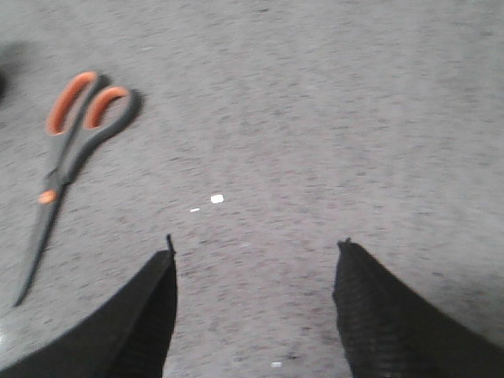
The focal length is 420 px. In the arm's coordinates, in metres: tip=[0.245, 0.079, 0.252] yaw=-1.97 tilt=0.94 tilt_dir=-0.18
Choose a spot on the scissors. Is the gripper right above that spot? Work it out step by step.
Scissors: pixel (77, 134)
Going straight down, the gripper lands at: (336, 346)
Error right in the image ≈ -0.185 m
Error up in the image ≈ 0.168 m
Image right, in the arm's axes = (cos(yaw), sin(yaw)) = (cos(-1.97), sin(-1.97)) = (-0.389, -0.921)
Image up, in the arm's axes = (-sin(yaw), cos(yaw)) = (0.921, -0.389)
Move = error right × image right + error up × image up = -0.185 × (-0.389, -0.921) + 0.168 × (0.921, -0.389) = (0.227, 0.105) m
New position = tip + move = (0.245, 0.079) + (0.227, 0.105) = (0.472, 0.184) m
Distance to move = √(0.227² + 0.105²) = 0.250 m
Lined up (within 0.02 m)? 0.250 ≥ 0.02, so no
